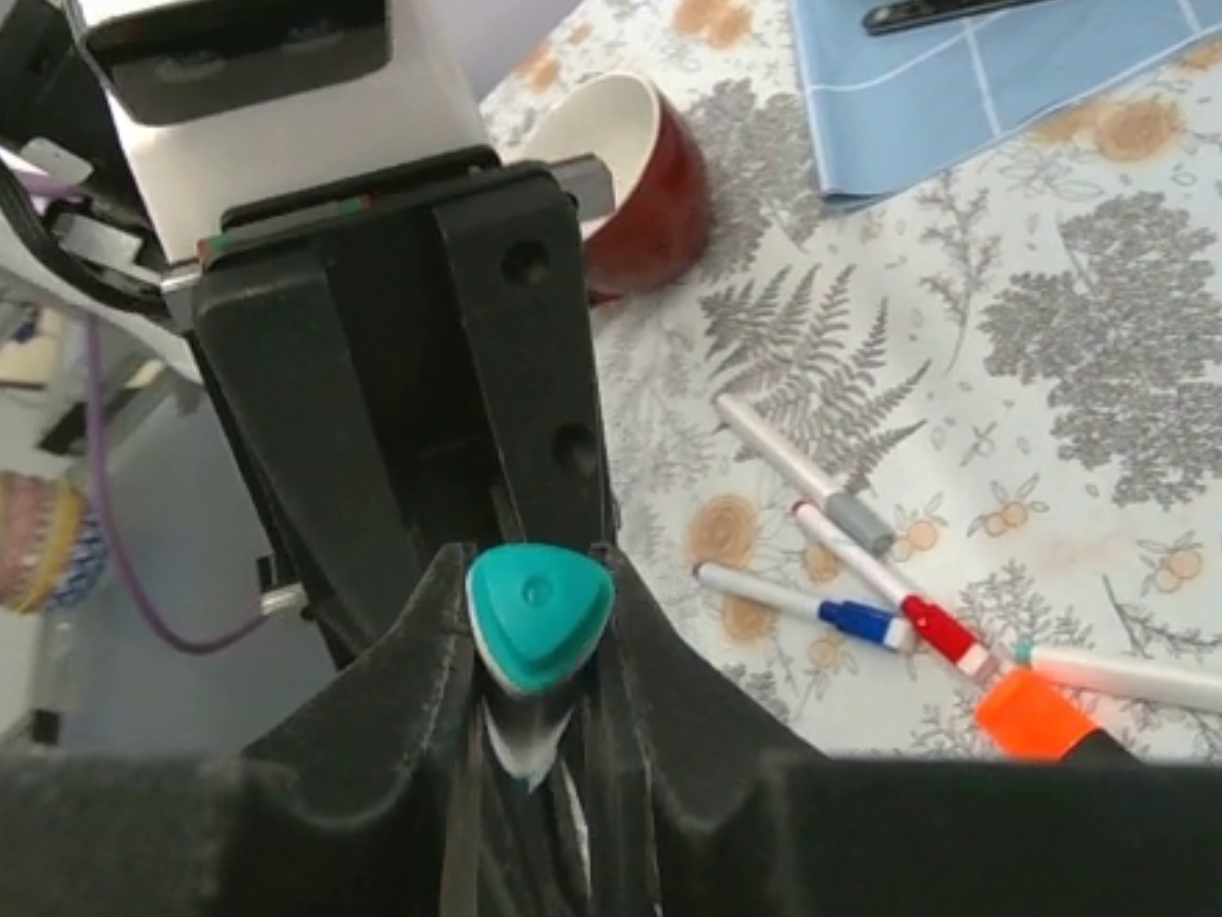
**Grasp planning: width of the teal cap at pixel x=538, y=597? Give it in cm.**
1.4 centimetres.

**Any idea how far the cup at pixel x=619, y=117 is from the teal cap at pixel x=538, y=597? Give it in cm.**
49.5 centimetres.

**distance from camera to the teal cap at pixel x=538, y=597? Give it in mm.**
109 millimetres.

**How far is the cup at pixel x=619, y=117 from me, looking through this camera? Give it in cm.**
57.0 centimetres.

